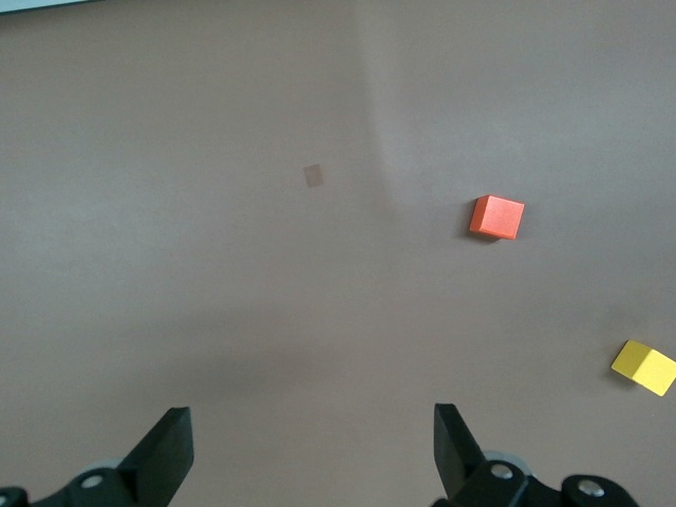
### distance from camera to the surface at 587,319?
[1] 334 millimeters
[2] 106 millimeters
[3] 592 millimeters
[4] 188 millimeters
3

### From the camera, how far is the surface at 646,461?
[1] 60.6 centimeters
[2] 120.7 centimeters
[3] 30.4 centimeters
1

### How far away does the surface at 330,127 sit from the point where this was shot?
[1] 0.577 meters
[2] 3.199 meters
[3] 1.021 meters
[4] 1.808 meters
1

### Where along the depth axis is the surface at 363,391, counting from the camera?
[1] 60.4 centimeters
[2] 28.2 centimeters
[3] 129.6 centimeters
1

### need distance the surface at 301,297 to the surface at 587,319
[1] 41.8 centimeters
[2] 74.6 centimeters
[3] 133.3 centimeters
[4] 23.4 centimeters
1

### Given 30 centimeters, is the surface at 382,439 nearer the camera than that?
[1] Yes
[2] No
2

